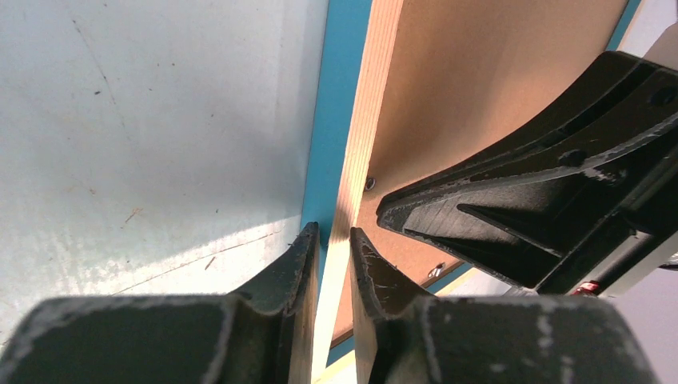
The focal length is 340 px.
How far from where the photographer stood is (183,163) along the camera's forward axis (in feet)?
0.356

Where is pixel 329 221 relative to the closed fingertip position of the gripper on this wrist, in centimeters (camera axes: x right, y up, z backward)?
(-0.3, 0.6, 0.6)

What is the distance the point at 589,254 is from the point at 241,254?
146 mm

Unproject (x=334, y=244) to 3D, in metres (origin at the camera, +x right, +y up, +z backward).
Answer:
(-0.003, -0.022, -0.150)

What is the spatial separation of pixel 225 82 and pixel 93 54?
0.034m

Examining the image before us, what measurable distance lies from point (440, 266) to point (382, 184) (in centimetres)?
13.0

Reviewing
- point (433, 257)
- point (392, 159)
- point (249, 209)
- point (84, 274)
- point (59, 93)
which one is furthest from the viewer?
point (433, 257)

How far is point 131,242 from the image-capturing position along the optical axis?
109 millimetres

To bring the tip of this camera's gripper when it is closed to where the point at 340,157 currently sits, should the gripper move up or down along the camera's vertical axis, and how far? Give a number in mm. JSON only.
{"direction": "up", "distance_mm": 31}

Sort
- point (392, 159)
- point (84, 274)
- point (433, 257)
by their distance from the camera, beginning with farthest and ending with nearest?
point (433, 257) → point (392, 159) → point (84, 274)

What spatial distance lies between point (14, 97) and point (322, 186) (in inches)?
3.70

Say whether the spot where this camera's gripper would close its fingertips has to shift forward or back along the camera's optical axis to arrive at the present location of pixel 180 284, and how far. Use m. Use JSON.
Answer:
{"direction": "back", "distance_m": 0.020}

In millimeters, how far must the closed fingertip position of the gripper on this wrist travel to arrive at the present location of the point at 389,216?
26

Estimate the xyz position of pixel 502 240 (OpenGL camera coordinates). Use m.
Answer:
(0.077, -0.023, -0.164)

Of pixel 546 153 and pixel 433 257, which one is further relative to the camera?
pixel 433 257

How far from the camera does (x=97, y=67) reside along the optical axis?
0.083 meters

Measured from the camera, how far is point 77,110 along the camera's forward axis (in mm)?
84

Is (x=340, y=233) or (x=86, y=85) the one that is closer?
(x=86, y=85)

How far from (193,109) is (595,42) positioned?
0.348 m

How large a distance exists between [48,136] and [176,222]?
4.4cm

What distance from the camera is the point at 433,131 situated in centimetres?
18.7

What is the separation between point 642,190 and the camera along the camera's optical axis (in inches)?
5.07

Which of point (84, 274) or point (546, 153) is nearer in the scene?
point (84, 274)

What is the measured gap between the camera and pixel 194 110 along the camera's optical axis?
0.104m

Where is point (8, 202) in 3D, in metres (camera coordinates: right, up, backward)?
(-0.082, -0.002, -0.084)

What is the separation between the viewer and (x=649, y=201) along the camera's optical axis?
13.1cm

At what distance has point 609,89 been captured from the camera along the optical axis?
13.9cm
